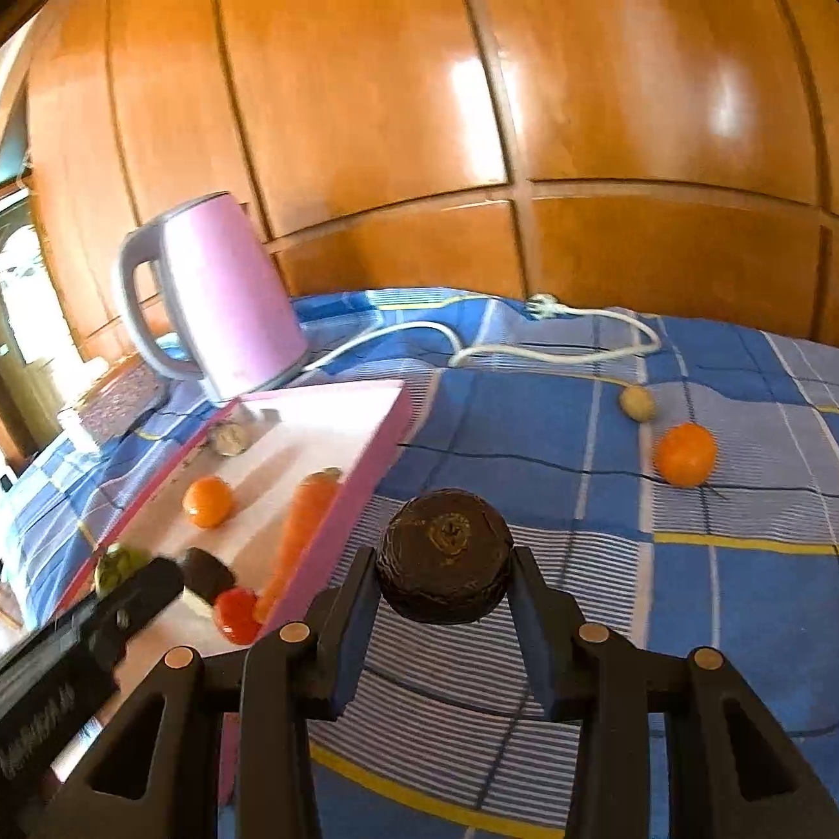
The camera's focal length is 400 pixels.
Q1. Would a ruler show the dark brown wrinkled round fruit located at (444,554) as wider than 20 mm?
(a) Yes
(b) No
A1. a

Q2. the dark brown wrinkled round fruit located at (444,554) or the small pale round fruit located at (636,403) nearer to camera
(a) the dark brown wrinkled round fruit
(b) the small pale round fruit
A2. a

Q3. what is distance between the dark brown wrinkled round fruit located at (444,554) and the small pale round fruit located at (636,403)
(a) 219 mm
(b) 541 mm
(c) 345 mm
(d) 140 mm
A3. a

